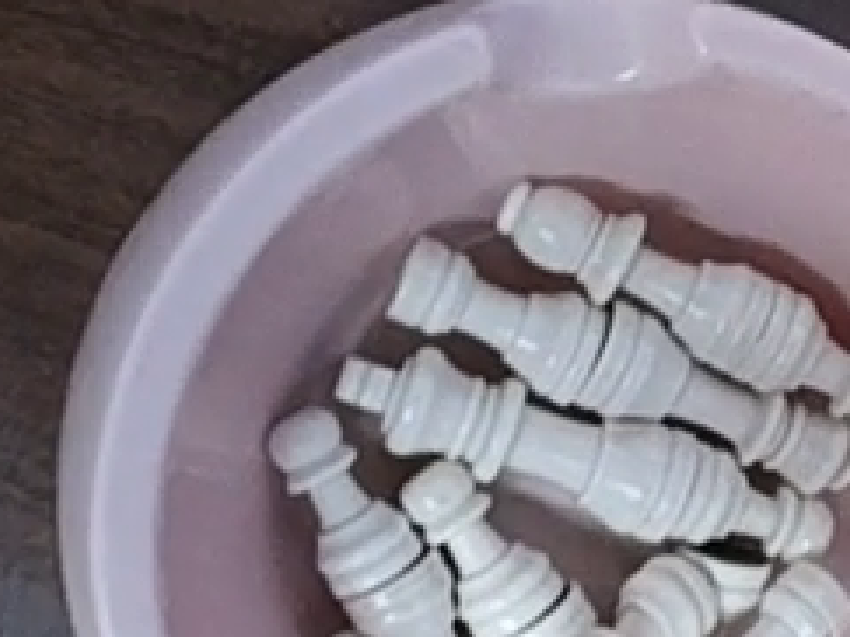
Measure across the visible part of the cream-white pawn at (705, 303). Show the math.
Physical size ≈ 1.3 cm
Opposite edges: (686, 344), (723, 265)
Size in the image = √((723 - 686)² + (344 - 265)²) = 87 px
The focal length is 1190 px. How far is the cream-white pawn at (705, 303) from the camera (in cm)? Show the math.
Depth = focal length × physical size / size in the image = 1190 × 1.3 / 87 = 17.8 cm
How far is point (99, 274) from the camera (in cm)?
18.6
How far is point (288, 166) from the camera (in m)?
0.138
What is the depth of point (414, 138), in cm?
14.8
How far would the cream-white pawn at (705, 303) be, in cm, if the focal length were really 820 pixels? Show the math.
Depth = focal length × physical size / size in the image = 820 × 1.3 / 87 = 12.3 cm
